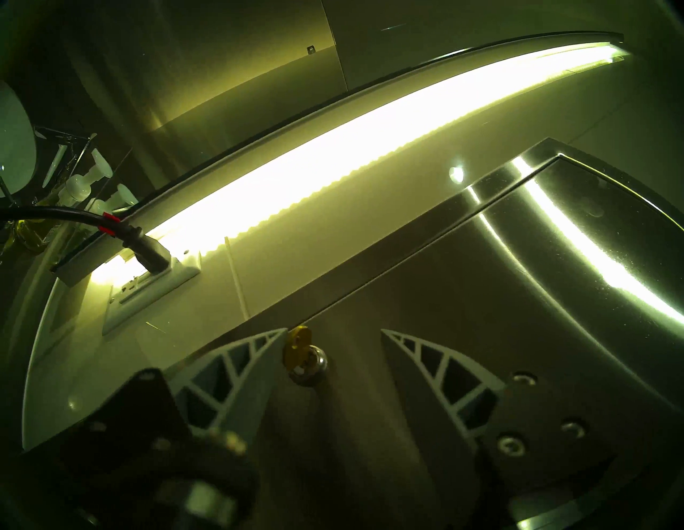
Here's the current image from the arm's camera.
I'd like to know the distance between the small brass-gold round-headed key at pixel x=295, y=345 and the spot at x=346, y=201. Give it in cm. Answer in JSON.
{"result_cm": 15}
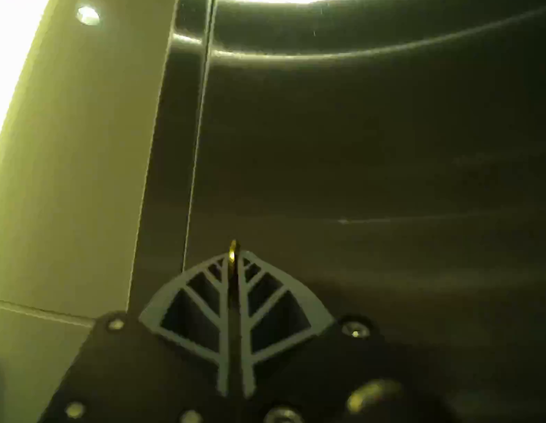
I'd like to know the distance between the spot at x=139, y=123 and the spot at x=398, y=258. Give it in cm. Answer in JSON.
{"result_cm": 15}
